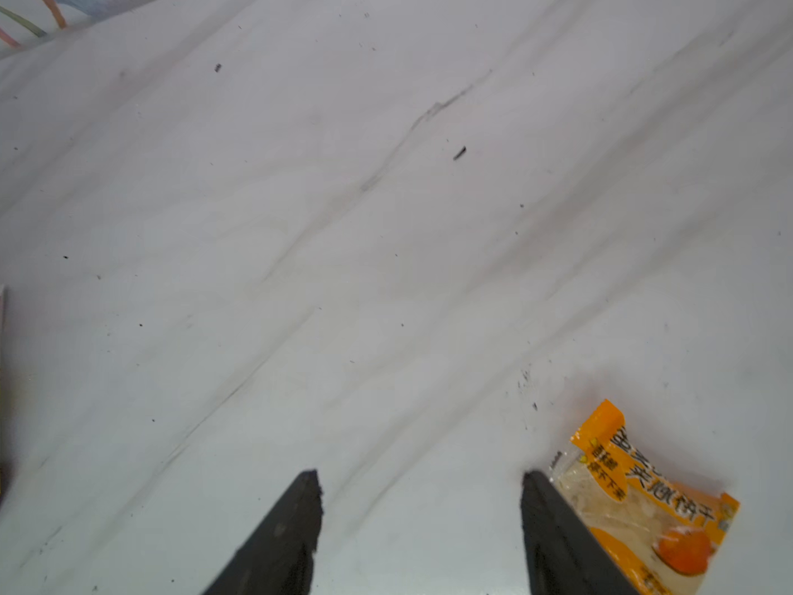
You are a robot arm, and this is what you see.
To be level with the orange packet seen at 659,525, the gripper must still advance 63 mm.
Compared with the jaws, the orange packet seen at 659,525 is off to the right.
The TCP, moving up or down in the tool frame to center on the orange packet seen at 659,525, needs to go 109 mm down.
